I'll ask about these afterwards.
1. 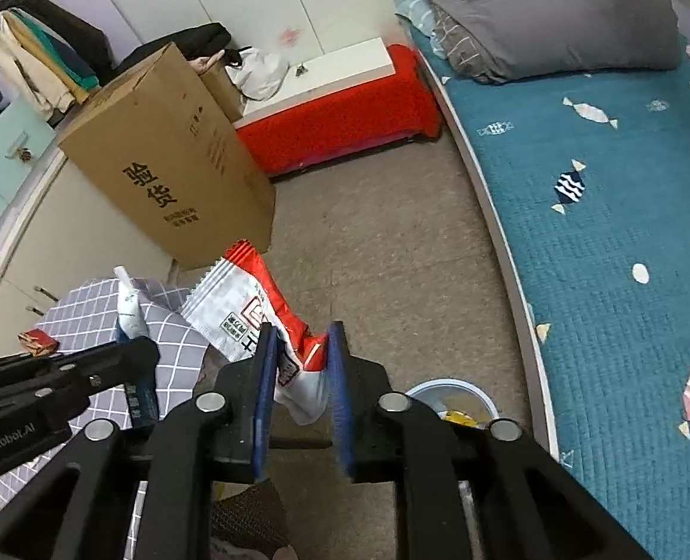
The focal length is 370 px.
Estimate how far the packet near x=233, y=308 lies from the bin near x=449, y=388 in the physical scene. Roughly 0.703 m.
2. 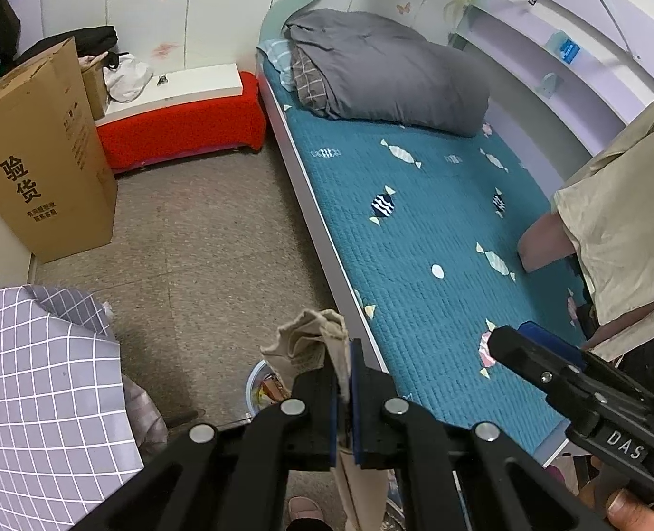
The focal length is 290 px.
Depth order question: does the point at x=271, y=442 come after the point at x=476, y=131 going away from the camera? No.
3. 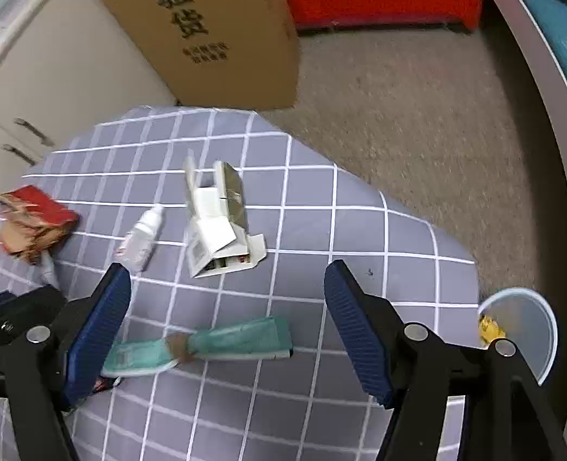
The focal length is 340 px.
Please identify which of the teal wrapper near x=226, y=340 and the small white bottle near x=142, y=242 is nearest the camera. The teal wrapper.
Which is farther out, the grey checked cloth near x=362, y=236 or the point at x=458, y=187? The point at x=458, y=187.
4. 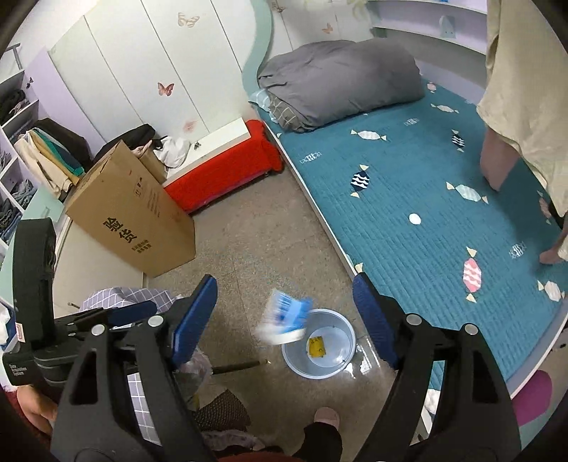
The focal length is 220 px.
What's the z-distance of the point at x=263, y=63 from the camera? Roughly 1.230 m.
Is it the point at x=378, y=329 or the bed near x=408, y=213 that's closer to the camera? The point at x=378, y=329.
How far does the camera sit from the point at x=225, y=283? Roughly 1.174 m.
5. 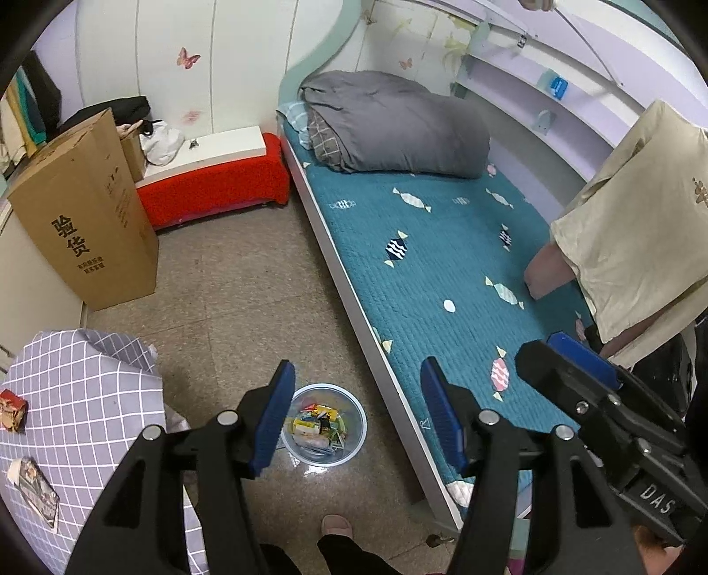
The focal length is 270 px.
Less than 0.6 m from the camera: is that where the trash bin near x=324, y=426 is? No.
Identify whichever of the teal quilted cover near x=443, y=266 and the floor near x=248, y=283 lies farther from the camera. The floor.
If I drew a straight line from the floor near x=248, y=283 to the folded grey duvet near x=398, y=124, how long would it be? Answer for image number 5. Roughly 0.951 m.
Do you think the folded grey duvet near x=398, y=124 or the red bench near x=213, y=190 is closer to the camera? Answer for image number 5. The folded grey duvet.
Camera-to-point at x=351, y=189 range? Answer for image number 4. Roughly 0.737 m.
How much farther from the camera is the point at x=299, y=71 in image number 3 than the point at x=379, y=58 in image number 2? 0.339 m.
